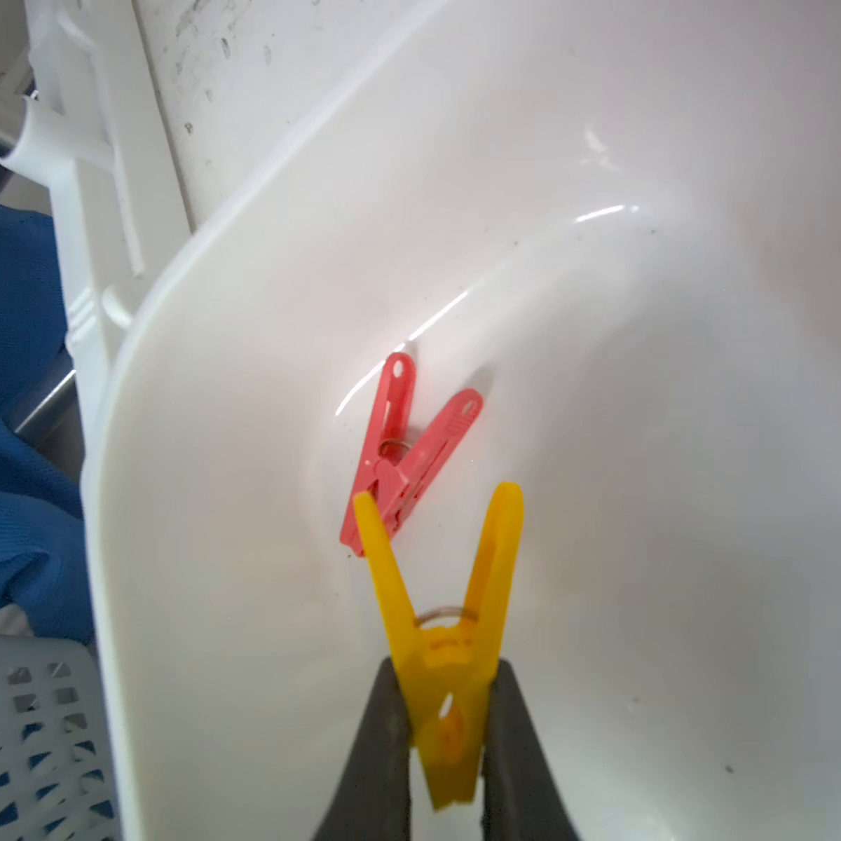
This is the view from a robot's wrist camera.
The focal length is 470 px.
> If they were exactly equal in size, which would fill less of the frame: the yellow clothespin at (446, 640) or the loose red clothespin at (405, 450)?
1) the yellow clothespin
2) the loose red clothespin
2
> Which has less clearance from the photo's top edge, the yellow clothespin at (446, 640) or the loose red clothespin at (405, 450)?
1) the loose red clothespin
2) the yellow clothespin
1
